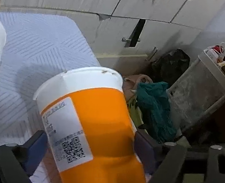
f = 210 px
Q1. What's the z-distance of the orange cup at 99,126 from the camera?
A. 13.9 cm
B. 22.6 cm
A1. A

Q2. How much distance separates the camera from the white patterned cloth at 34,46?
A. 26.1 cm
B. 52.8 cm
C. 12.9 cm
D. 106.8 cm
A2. A

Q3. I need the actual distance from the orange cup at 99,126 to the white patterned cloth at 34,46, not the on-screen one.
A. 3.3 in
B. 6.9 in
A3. B

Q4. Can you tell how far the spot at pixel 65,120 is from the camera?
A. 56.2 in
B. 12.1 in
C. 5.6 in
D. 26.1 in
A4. C

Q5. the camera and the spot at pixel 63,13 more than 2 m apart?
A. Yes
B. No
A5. B

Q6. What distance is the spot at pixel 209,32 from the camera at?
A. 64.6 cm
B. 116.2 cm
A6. B

